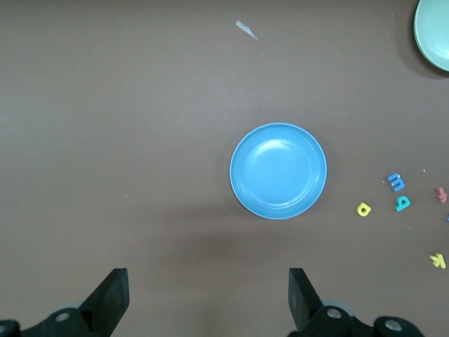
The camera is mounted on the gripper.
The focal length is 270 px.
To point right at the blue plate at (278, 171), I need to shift 12 centimetres right and 3 centimetres up.
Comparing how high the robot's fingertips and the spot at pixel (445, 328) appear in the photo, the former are higher.
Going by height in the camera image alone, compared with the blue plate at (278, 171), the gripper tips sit lower.
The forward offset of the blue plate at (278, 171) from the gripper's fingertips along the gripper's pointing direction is 41 centimetres.
